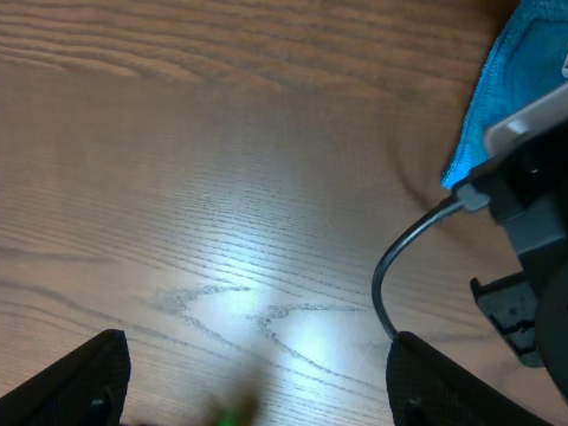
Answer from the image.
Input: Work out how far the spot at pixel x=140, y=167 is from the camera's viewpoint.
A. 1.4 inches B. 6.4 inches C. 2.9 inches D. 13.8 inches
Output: D. 13.8 inches
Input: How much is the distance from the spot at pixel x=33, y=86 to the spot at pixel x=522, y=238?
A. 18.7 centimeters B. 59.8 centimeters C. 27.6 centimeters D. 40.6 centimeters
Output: D. 40.6 centimeters
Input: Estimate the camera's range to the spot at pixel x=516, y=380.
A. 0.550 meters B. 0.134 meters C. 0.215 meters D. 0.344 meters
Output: D. 0.344 meters
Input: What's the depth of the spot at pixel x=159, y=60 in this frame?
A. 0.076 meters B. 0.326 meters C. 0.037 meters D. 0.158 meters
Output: B. 0.326 meters
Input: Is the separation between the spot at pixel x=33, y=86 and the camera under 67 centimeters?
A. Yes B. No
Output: A. Yes
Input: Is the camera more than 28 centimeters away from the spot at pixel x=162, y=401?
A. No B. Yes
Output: B. Yes
